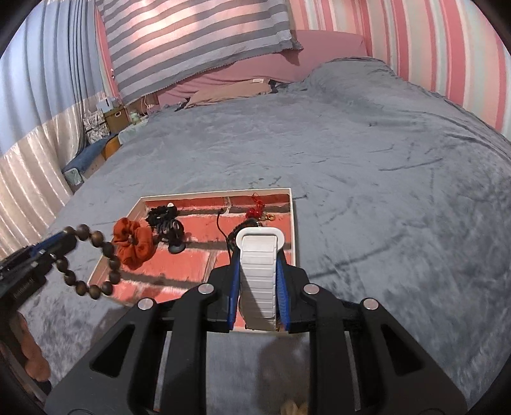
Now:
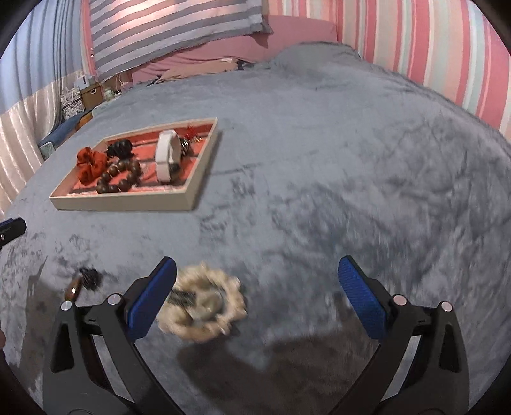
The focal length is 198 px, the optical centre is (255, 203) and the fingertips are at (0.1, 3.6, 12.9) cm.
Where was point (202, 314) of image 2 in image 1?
out of view
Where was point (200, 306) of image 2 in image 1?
out of view
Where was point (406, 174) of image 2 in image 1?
[477, 259]
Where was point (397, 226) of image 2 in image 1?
[465, 320]
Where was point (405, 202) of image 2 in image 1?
[473, 293]
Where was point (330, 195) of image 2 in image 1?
[420, 301]
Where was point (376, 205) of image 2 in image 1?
[453, 301]
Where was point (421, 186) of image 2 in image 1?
[487, 272]
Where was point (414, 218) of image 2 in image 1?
[478, 308]
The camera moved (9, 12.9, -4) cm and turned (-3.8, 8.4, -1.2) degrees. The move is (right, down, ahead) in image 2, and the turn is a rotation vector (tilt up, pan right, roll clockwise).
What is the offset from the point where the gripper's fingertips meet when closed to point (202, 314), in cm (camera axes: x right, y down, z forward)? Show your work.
In image 1: out of view, so can't triangulate
Estimated depth ≈ 14.2 cm
Right of the camera ≈ -4.4 cm
Down from the camera ≈ 9.3 cm
Offset = (right, down, depth) - fingertips = (-4.4, 9.3, 14.2) - (0.1, 3.6, 12.9) = (-4.5, 5.7, 1.3) cm
Is that point where the fingertips would close? no
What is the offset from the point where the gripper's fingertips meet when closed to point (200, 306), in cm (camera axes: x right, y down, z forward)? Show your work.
In image 1: out of view, so can't triangulate
Estimated depth ≈ 14.4 cm
Right of the camera ≈ -4.6 cm
Down from the camera ≈ 8.6 cm
Offset = (right, down, depth) - fingertips = (-4.6, 8.6, 14.4) - (0.1, 3.6, 12.9) = (-4.7, 5.0, 1.5) cm
Is that point where the fingertips would close? no
